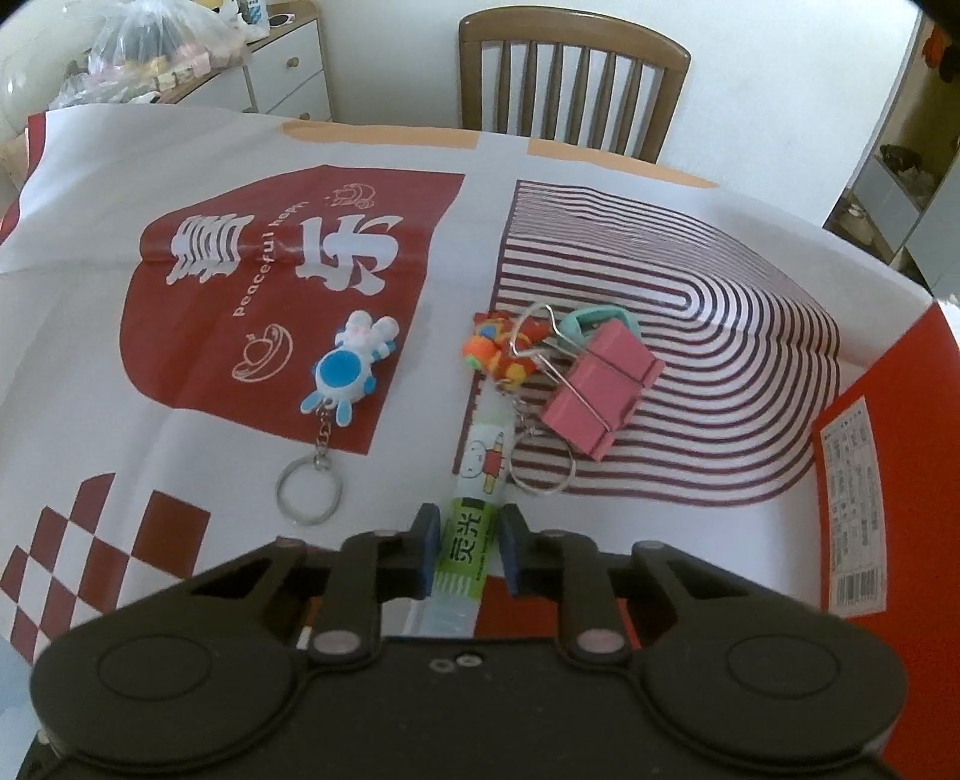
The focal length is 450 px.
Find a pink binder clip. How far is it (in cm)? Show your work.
Pixel: (598, 396)
Endpoints: (541, 419), (606, 321)
Size in the image = √((606 - 541)² + (419 - 321)²) = 118 px
Actual size ≈ 4.6 cm
Distance = focal length × actual size / size in the image = 450 × 4.6 / 118 = 17.5 cm
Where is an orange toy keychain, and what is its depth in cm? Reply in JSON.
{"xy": [485, 350], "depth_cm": 18.3}
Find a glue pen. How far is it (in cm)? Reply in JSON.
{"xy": [451, 608], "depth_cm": 12.7}
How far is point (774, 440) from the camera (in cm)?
18.6
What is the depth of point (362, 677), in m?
0.049
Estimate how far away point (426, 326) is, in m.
0.215
